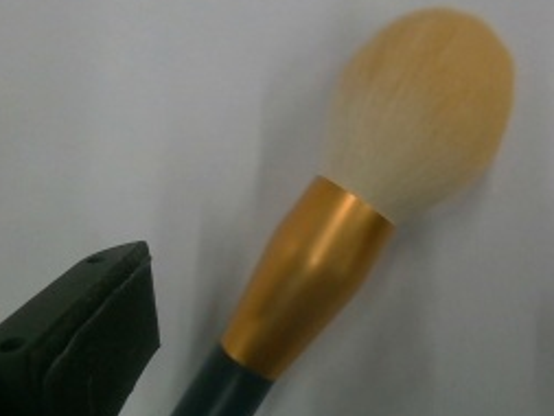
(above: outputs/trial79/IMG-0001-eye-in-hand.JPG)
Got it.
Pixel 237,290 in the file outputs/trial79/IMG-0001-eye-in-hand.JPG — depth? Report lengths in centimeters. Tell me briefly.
13.0 cm.
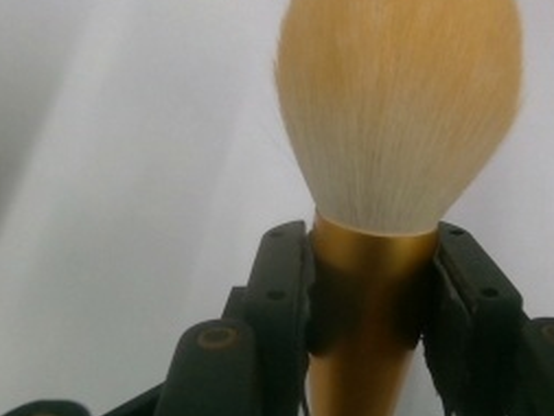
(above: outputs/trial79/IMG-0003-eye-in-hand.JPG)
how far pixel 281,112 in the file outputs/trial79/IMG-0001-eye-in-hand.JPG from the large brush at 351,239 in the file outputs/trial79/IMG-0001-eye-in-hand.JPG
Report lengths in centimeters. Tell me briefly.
Roughly 4.8 cm.
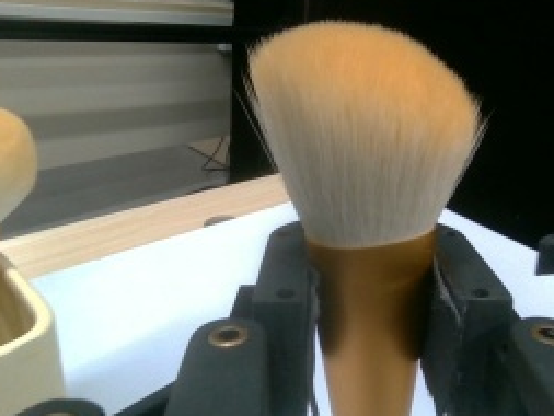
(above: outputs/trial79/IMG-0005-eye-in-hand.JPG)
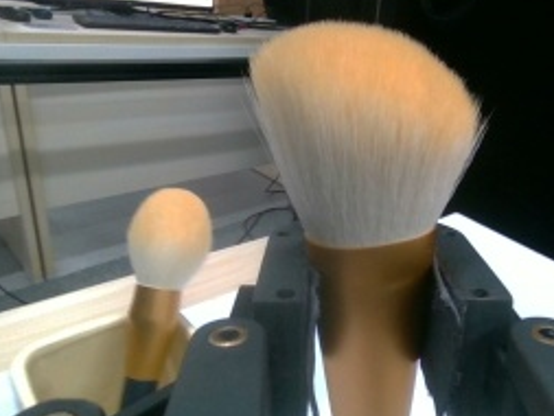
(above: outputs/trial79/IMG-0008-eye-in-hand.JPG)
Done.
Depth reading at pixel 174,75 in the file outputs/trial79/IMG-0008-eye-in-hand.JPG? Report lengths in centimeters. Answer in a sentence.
I'd estimate 112.2 cm.
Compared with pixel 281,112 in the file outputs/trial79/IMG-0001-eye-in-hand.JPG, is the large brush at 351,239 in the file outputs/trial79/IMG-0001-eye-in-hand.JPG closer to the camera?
yes
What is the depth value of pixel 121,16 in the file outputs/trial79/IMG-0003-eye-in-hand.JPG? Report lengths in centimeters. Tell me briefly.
Maybe 20.8 cm.
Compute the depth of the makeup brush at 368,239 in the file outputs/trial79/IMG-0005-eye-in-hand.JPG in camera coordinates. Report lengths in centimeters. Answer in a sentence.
It's 7.9 cm away.
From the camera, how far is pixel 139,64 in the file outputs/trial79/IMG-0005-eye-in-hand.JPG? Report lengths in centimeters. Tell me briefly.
Looks like 159.6 cm.
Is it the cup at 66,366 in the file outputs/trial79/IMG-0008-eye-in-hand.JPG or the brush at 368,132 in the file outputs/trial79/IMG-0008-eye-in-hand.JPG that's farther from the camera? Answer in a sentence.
The more distant is the cup.
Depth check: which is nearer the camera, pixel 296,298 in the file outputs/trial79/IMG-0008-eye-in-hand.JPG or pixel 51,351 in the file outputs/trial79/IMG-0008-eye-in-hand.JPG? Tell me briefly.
Closer: pixel 296,298 in the file outputs/trial79/IMG-0008-eye-in-hand.JPG
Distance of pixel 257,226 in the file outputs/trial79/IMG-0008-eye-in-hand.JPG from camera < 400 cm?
yes
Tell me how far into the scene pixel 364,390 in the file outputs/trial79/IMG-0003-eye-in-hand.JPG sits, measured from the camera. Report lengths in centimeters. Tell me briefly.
8.5 cm, roughly.
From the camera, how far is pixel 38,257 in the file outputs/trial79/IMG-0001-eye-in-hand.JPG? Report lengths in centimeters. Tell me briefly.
About 13.2 cm.
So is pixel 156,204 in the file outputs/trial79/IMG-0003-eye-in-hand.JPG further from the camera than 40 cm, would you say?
no
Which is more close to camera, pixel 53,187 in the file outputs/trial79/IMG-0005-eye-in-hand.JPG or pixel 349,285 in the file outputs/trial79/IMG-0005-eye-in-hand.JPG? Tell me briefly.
Looks like pixel 349,285 in the file outputs/trial79/IMG-0005-eye-in-hand.JPG.
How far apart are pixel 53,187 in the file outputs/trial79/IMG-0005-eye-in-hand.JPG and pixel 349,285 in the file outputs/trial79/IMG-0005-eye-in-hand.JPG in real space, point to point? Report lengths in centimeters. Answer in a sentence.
The distance is about 201.8 cm.
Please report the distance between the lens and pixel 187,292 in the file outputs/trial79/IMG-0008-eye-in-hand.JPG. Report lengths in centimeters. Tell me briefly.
About 48.8 cm from the camera.
